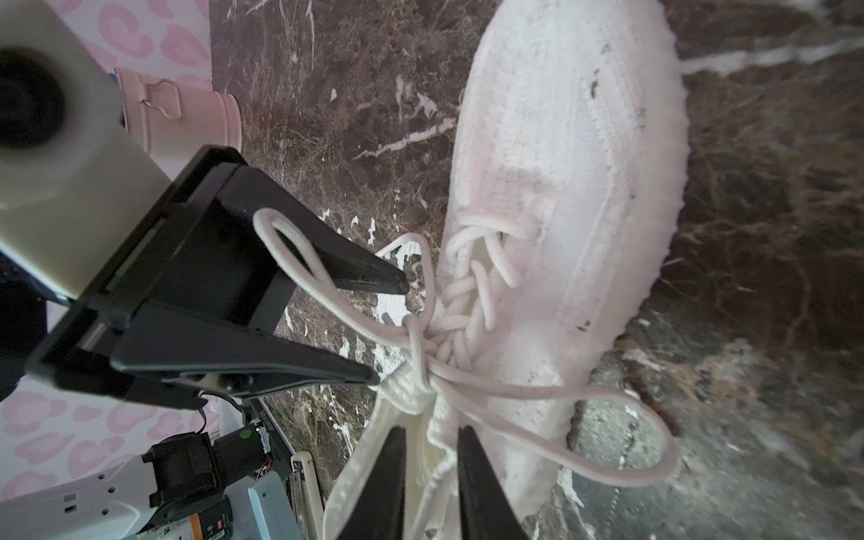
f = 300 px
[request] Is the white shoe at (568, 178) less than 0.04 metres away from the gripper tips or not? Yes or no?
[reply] no
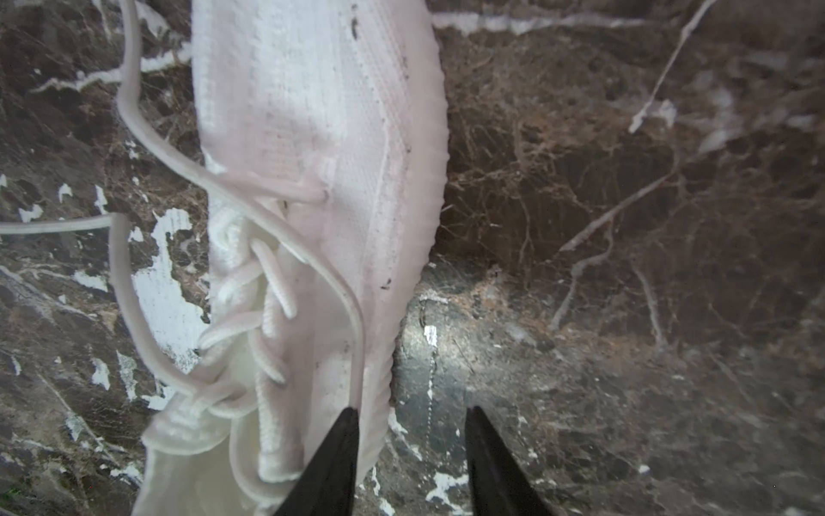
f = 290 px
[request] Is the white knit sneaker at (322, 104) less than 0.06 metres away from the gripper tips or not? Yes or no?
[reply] no
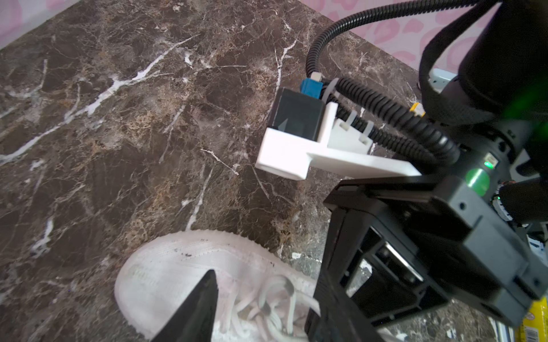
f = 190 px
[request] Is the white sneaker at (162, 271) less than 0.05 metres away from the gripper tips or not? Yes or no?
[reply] no
